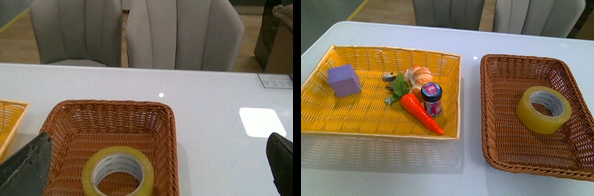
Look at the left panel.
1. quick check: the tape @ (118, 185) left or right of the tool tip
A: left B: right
A
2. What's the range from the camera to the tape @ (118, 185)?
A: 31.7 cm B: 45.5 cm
B
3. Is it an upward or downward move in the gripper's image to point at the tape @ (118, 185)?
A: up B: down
B
